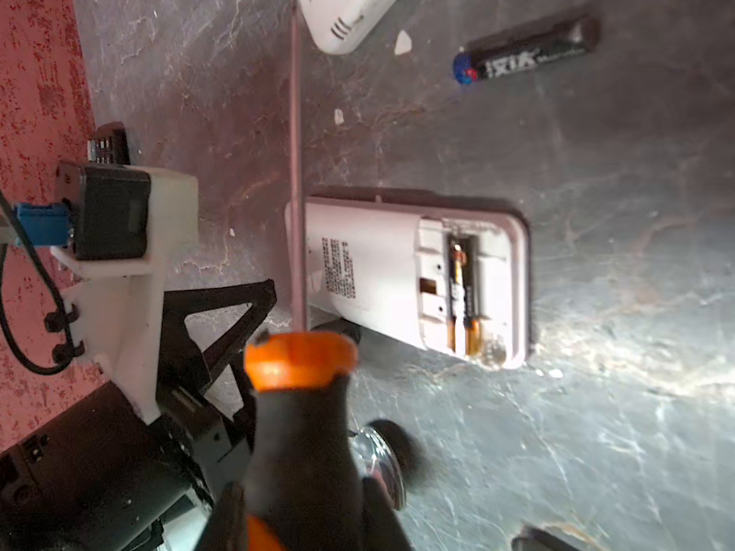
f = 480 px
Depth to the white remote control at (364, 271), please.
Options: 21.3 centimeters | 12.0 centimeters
21.3 centimeters
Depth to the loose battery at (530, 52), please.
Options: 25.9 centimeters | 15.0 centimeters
15.0 centimeters
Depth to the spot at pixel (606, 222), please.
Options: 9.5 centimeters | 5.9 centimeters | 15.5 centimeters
15.5 centimeters
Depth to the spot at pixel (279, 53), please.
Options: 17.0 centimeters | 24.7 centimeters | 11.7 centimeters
24.7 centimeters
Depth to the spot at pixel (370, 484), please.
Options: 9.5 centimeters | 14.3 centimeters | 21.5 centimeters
9.5 centimeters
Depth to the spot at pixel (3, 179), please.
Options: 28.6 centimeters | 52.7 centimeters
52.7 centimeters
